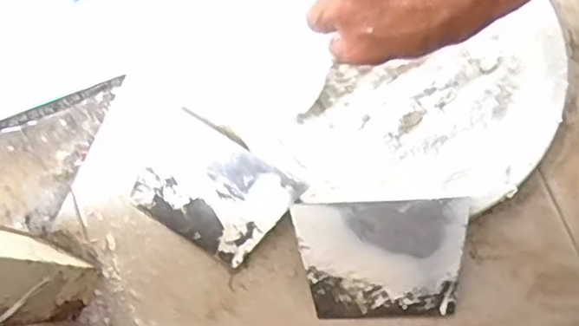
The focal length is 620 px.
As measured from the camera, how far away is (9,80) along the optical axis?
65.8 cm

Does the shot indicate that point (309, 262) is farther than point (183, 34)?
No

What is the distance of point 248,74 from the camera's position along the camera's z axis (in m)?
0.576

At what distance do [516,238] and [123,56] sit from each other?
1.391 ft

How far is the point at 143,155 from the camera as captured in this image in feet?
1.861

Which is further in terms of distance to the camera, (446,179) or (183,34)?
(183,34)

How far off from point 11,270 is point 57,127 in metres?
0.297

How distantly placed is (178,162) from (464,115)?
0.260 m

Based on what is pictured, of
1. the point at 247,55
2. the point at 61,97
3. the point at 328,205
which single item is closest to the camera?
the point at 328,205

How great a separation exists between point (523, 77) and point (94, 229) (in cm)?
41.1

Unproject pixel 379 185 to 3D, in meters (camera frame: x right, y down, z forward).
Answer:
(0.079, 0.019, 0.541)

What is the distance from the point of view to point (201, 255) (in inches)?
21.53

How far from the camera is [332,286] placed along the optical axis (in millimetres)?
531

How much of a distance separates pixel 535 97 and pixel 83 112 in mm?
453

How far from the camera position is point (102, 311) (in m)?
0.541

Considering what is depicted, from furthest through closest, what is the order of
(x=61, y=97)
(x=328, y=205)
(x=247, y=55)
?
1. (x=61, y=97)
2. (x=247, y=55)
3. (x=328, y=205)

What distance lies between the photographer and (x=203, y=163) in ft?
1.822

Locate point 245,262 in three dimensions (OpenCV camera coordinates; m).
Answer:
(-0.039, 0.088, 0.544)

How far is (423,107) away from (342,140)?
0.077 metres

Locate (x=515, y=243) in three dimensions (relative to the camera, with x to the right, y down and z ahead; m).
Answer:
(0.200, 0.071, 0.545)

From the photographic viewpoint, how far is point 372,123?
541 mm

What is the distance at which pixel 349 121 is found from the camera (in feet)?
1.794
